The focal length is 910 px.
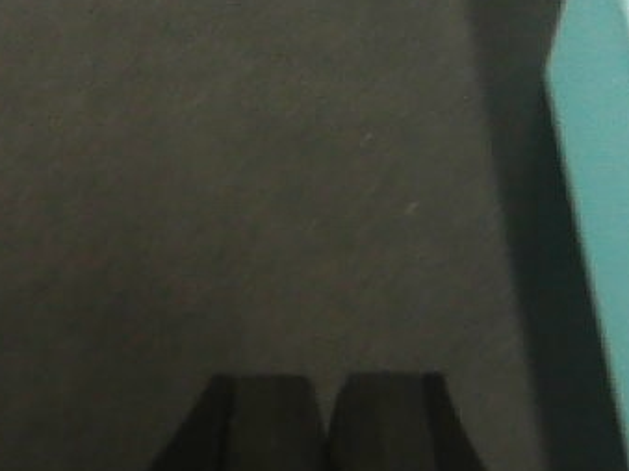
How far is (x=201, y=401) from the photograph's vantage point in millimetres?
104

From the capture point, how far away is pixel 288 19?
36.5 centimetres

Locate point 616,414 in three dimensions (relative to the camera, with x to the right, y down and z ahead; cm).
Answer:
(9.7, 5.7, 30.2)

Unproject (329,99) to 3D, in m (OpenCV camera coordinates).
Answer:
(0.006, -0.052, 0.349)

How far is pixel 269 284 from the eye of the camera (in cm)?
31.6

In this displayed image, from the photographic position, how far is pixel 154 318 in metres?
0.31

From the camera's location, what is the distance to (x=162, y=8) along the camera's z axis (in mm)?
365

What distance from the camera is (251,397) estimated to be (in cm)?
10.3

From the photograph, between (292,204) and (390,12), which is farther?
(390,12)

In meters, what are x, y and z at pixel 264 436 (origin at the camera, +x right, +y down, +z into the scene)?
(-0.005, 0.021, 0.096)

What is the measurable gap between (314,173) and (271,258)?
3.7cm

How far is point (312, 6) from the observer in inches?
14.50

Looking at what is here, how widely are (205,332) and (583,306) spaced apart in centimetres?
12.8

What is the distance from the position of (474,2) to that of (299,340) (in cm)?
16.1

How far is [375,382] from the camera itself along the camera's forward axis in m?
0.10

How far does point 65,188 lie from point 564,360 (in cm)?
18.2

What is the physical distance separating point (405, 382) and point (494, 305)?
216mm

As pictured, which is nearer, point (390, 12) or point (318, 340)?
point (318, 340)

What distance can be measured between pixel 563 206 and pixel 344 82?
94 millimetres

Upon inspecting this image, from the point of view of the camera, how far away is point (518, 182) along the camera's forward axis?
33.7 centimetres

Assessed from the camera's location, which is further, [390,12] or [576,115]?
[390,12]
